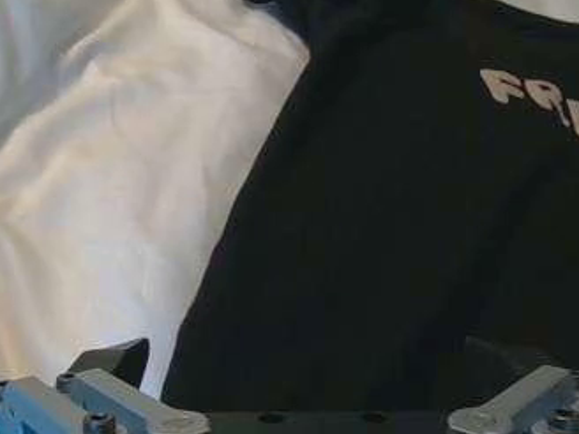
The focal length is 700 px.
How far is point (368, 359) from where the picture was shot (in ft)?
0.975

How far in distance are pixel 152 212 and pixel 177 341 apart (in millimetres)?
83

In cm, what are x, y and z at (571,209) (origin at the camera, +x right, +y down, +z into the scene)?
(16.7, -0.5, 41.9)

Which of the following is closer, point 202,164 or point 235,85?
point 202,164

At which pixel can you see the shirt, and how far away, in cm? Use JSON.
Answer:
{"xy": [461, 200], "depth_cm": 39.4}

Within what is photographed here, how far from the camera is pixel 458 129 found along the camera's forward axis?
45.2 cm

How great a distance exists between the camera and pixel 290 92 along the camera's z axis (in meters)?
0.454

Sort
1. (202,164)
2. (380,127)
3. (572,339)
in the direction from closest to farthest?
(572,339) → (202,164) → (380,127)

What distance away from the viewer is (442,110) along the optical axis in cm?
46.5

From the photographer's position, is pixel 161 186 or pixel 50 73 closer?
pixel 161 186

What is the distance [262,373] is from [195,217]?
0.097 m

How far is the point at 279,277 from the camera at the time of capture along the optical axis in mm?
320

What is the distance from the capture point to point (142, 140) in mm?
391

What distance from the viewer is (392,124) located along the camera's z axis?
0.438 metres

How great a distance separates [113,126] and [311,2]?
0.218 m

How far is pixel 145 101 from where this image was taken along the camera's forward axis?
1.384 ft

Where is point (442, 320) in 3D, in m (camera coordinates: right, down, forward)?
(0.069, 0.047, 0.322)

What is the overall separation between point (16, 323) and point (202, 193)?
0.371 ft
